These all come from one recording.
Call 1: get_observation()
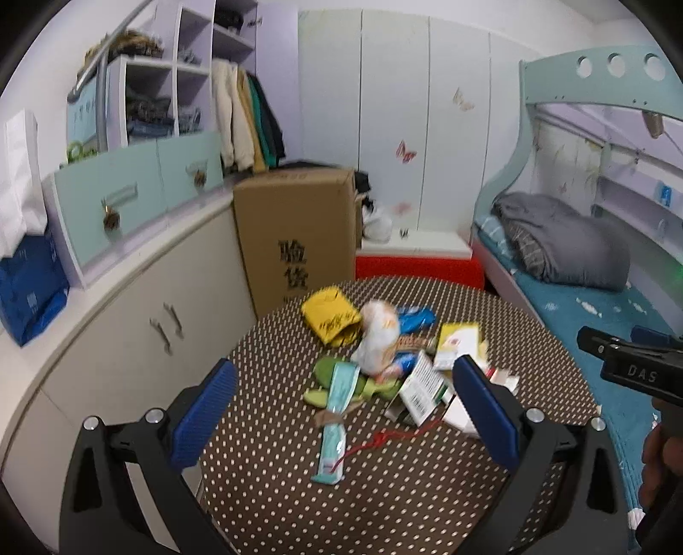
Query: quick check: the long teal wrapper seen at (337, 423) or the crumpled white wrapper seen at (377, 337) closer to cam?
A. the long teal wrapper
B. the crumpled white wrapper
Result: A
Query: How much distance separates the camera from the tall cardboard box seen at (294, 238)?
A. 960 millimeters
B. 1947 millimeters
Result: A
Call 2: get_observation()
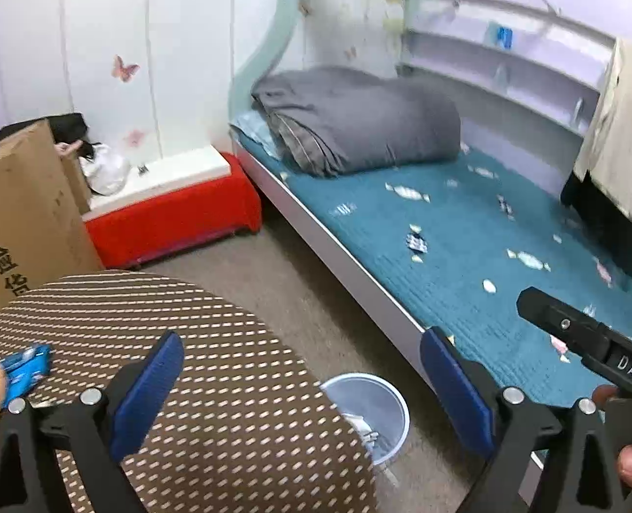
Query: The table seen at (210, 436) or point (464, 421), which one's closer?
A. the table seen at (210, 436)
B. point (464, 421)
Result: B
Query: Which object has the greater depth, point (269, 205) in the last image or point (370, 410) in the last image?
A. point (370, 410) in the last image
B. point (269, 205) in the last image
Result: B
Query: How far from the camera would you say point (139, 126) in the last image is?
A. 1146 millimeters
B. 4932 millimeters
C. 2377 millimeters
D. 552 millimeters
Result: A
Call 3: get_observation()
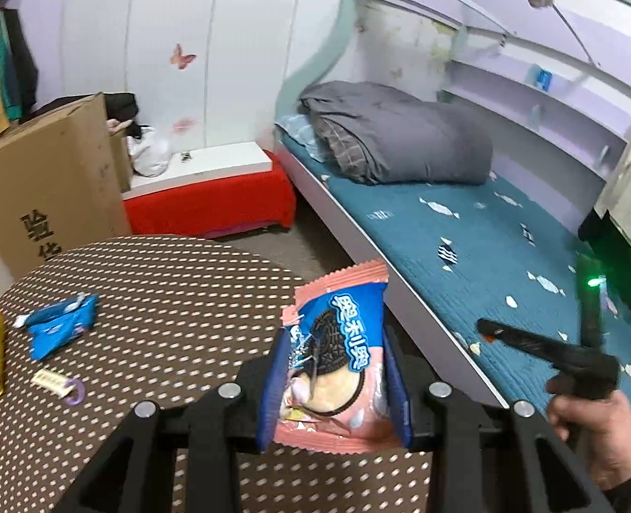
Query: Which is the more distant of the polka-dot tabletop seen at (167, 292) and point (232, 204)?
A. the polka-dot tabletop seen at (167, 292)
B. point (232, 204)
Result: B
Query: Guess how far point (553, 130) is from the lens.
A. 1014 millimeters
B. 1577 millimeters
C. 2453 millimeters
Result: A
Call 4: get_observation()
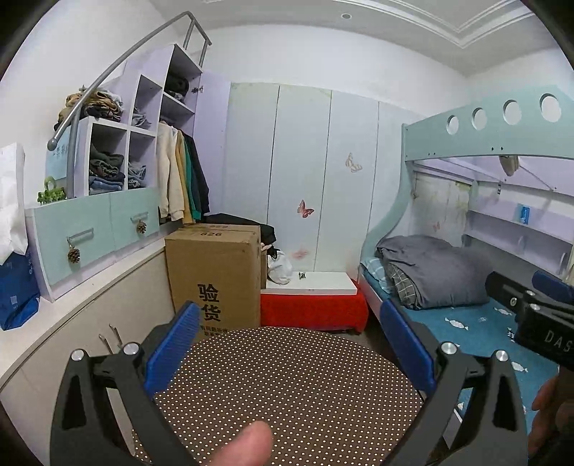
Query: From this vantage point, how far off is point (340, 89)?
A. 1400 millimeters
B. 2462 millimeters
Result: A
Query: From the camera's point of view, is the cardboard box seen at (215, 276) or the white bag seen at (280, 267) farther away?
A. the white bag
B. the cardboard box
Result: A
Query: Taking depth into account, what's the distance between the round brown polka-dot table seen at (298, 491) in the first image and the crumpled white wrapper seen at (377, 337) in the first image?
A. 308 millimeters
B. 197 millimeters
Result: B
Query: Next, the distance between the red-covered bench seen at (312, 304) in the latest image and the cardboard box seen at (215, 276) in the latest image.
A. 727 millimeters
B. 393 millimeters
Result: A
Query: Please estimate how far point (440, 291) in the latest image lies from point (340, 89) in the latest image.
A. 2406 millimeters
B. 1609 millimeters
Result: B
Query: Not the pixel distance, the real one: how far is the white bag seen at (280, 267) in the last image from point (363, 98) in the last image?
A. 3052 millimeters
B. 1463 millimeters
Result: B
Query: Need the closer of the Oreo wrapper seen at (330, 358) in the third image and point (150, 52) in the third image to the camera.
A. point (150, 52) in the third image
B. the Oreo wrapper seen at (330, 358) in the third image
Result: B
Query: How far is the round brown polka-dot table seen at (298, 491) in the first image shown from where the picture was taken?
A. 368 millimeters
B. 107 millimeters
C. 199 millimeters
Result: C
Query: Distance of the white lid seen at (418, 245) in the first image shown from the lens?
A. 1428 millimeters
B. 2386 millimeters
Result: A
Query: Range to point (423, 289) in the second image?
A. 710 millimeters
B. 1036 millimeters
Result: A
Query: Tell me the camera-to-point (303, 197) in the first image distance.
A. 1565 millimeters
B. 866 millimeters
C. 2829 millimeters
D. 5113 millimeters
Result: B
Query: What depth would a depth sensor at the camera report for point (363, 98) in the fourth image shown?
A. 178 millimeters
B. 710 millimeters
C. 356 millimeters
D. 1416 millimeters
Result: D
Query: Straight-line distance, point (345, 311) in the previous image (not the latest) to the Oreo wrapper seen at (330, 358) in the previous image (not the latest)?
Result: 22 millimeters
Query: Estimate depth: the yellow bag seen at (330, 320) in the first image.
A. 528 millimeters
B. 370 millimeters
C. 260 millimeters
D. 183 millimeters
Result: B
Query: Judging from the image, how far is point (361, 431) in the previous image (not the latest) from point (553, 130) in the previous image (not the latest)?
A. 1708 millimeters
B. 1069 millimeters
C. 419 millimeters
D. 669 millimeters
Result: A
